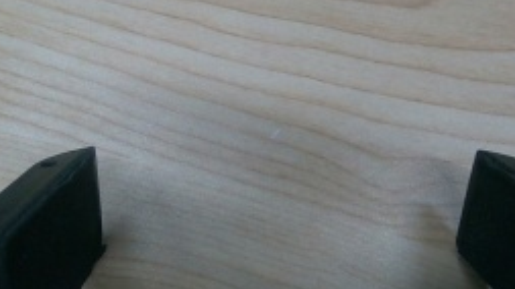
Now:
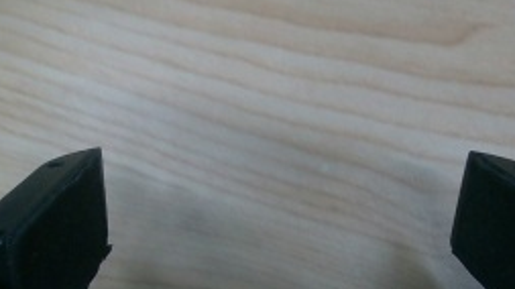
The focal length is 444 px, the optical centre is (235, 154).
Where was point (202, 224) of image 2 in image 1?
[141, 193]
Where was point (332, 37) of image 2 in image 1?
out of view
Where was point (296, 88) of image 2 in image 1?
[249, 51]
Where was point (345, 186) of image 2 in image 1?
[296, 153]
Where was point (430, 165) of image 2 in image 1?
[388, 131]
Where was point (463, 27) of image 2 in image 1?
out of view
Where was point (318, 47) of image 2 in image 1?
[275, 10]
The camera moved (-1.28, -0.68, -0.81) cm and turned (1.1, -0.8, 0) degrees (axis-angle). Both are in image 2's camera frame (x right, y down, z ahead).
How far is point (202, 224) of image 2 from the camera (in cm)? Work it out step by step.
Same point in image 1: (141, 193)
Lens distortion: small
With the camera's turn undone = (141, 193) rotated by (-1.1, 0.8, 0) degrees = (147, 201)
Parallax in x = 147 - 202 = -55 px
Pixels from centre = 147 - 235 = -88 px
Depth = (focal length * move right - pixels from centre * move ahead) / parallax = (444 * (-1.28) - (-88) * (-0.81)) / (-55) = (-568.32 - 71.28) / (-55) = -639.6 / (-55) = 11.6 cm
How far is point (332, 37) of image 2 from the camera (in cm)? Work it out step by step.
Same point in image 1: out of view, so can't triangulate
Depth by eye ≈ 14.5 cm
